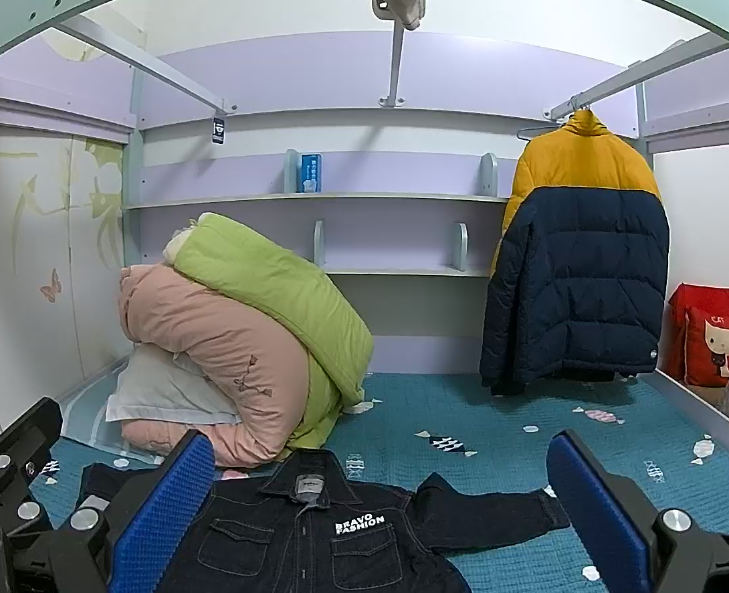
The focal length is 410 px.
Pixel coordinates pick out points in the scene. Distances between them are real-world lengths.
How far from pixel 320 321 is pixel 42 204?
894 mm

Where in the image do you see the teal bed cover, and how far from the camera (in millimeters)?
(580,592), 480 millimeters

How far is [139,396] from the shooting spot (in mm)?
866

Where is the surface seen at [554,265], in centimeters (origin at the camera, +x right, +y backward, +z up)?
(51.4, -103.6, 8.9)

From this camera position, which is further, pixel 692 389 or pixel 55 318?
pixel 692 389

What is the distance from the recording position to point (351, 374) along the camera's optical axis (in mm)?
1051

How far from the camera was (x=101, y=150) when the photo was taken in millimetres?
1156

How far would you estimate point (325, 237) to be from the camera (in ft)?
4.426

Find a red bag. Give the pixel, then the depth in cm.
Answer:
(707,334), 121.5 cm

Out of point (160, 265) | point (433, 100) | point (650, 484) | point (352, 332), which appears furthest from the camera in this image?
point (433, 100)

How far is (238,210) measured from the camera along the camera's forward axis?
1339mm

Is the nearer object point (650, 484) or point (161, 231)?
point (650, 484)

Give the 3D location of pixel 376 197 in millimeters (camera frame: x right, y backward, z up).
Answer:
(37, -1266, 310)

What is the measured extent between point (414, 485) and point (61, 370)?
1.066 meters

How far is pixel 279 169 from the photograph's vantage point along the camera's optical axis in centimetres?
134.7

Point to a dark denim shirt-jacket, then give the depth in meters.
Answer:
[312, 585], 0.545 meters

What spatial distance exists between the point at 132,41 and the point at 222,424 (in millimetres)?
1415

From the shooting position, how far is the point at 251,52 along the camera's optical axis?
4.101ft

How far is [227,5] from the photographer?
48.14 inches

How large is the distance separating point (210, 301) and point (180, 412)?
0.887ft
